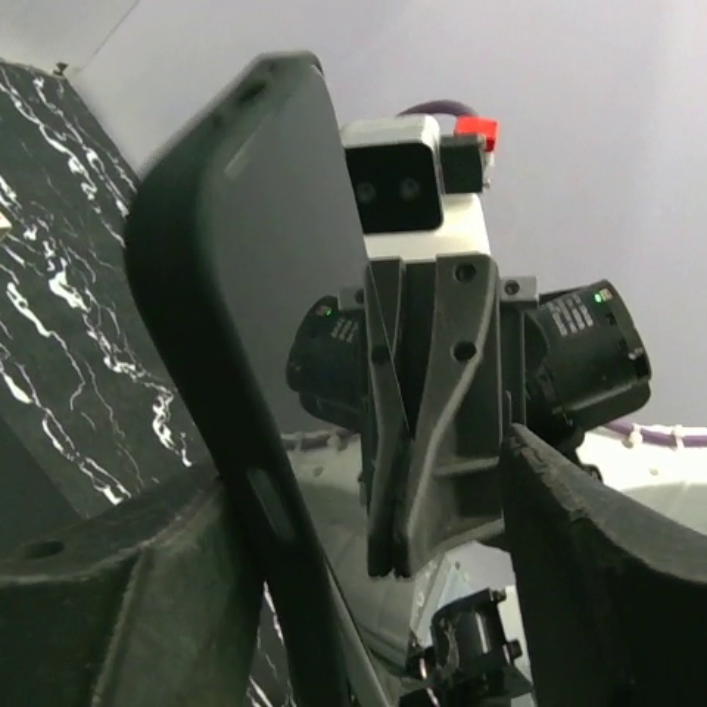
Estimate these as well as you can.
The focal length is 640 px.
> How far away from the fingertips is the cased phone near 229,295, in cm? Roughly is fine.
8 cm, roughly.
